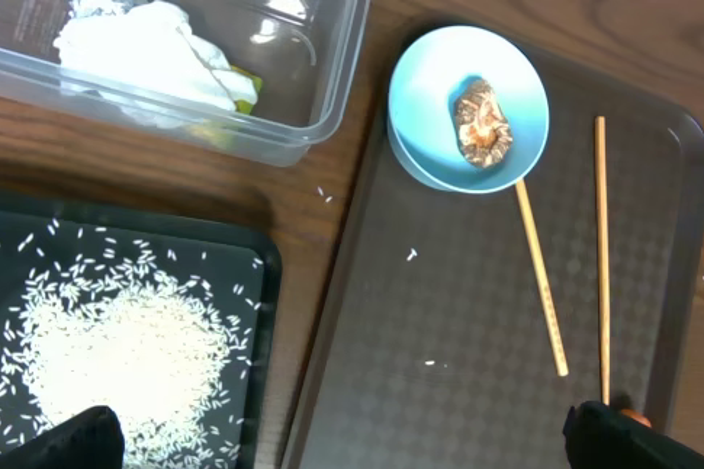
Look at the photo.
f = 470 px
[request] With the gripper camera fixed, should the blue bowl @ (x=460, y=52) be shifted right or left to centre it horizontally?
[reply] left
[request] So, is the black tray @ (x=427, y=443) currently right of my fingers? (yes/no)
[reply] Yes
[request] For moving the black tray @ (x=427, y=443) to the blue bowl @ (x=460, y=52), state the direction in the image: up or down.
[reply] up
